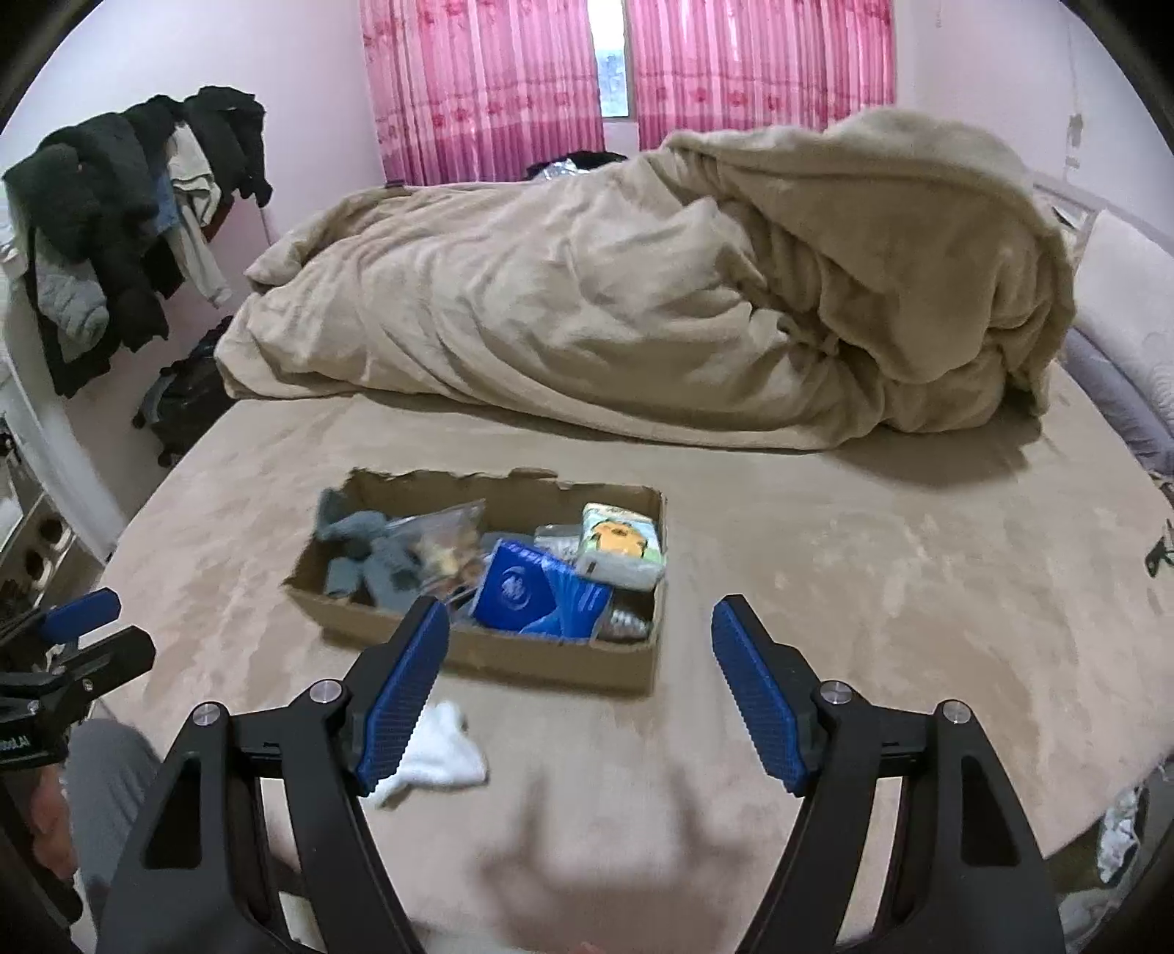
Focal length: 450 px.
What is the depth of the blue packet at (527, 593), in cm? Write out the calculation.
Physical span ≈ 7.3 cm
Edge pixels: (483, 577), (598, 620)
Apparent span = √((598 - 483)² + (620 - 577)²) = 123 px
Depth = focal length × physical span / apparent span = 450 × 7.3 / 123 = 26.7 cm
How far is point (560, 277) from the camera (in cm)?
41.8
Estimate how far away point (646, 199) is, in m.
0.499
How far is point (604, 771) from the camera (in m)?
0.230
